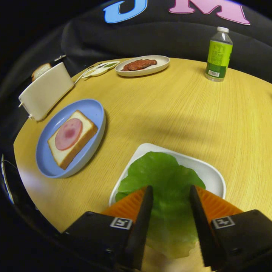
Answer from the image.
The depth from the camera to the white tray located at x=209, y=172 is 13.8 centimeters.
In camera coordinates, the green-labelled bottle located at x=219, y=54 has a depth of 19.2 centimeters.
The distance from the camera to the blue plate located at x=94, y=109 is 27.1 centimeters.
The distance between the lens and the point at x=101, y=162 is 19.8 centimeters.
